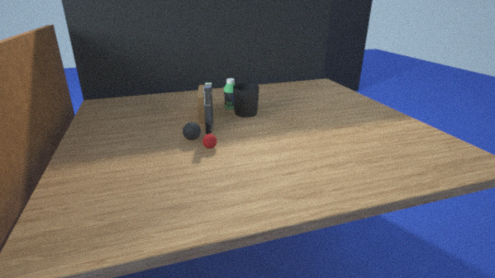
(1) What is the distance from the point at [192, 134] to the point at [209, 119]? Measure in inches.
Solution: 3.6
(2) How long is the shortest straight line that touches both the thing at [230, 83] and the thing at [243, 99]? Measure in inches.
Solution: 0.7
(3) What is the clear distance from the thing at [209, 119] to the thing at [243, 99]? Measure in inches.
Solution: 4.3
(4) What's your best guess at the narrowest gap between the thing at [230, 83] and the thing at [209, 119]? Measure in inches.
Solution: 6.2
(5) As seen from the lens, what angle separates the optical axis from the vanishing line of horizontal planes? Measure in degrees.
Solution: 26
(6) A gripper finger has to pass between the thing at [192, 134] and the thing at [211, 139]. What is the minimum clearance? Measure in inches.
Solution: 1.3
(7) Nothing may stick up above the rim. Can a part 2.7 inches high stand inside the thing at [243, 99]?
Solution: Yes
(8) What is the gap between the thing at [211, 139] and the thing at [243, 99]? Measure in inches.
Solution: 9.1
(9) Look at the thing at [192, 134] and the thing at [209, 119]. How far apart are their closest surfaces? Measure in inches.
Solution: 1.3
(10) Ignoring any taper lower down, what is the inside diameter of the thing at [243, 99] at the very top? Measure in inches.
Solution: 3.6
